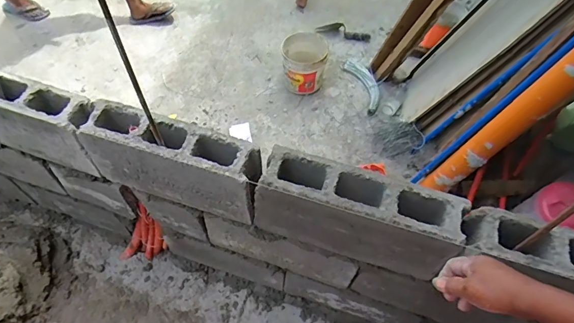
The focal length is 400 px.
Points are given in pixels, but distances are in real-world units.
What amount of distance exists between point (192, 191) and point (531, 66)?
100.3cm

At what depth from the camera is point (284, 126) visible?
178.4cm

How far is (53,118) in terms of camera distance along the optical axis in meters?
0.845

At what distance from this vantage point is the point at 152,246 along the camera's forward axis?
1.338 m

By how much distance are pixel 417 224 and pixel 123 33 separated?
1858 mm

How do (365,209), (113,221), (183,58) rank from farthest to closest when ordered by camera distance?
(183,58) → (113,221) → (365,209)

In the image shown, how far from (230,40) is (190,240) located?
1.240m

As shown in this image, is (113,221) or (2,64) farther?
(2,64)

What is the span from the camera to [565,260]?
701mm

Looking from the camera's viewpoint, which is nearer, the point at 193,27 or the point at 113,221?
the point at 113,221

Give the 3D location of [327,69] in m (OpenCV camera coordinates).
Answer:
(0.187, -0.430, 1.944)

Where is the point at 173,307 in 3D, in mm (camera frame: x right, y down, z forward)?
(-384, 493, 1322)

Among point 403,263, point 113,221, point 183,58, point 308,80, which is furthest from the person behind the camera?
point 183,58

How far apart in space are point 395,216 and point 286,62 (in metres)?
1.182

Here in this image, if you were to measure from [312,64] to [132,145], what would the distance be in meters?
1.109

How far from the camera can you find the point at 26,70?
6.082 feet

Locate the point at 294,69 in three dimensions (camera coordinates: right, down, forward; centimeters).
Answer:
(3.1, -39.6, 177.7)

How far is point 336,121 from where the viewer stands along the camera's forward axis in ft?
6.000

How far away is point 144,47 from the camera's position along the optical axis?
2045 mm

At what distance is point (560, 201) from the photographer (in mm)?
1231

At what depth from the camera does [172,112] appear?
5.992 ft

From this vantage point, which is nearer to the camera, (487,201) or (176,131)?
(176,131)

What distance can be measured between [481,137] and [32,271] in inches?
59.15
